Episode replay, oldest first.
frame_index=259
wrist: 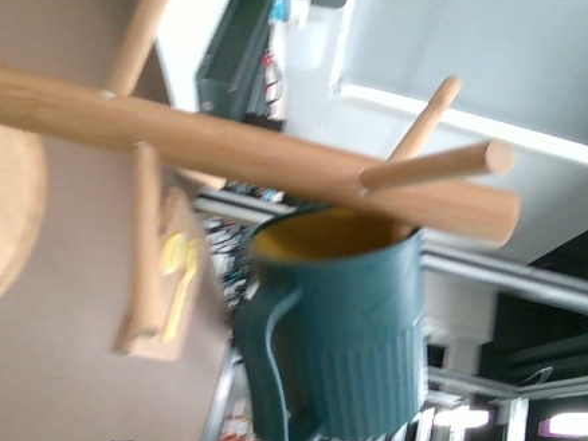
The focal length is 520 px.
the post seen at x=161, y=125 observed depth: 21.2cm
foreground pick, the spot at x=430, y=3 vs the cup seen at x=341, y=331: the cup seen at x=341, y=331
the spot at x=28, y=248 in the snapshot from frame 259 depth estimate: 39.7cm
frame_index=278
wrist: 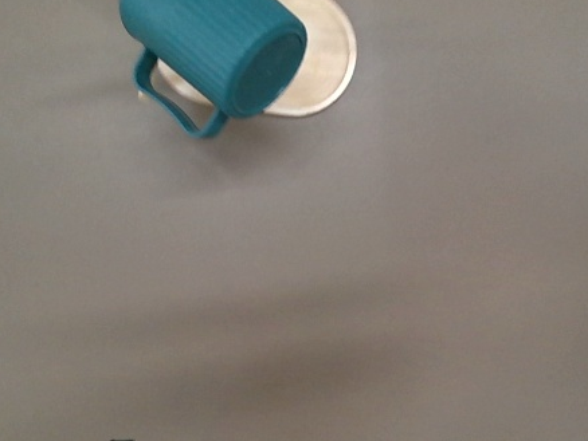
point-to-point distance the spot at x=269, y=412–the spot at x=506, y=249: 35.3cm
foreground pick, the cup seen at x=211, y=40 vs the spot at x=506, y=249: the cup seen at x=211, y=40
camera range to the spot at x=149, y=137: 58.5cm
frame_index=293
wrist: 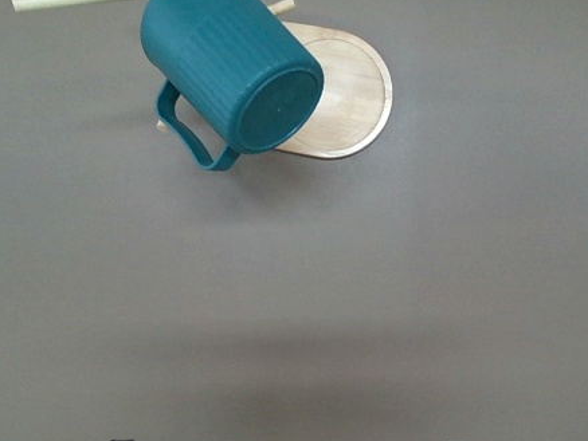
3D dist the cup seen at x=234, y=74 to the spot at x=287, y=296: 32.3cm
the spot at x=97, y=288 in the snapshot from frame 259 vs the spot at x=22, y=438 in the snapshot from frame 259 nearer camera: the spot at x=22, y=438 in the snapshot from frame 259
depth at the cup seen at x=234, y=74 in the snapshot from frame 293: 31.0cm
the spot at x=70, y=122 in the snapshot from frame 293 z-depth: 58.8cm
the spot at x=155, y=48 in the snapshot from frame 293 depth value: 34.1cm
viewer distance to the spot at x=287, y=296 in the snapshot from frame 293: 58.3cm
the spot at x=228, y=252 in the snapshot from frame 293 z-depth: 58.4cm
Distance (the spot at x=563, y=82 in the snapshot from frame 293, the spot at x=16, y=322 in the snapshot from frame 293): 66.6cm
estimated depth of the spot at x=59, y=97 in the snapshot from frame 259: 21.1cm
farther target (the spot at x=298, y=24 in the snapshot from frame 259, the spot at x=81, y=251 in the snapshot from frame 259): the spot at x=298, y=24 in the snapshot from frame 259
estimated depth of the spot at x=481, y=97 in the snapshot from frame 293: 57.1cm
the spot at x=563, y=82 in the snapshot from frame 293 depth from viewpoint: 56.8cm
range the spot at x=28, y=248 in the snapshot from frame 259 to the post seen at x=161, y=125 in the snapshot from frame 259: 24.3cm
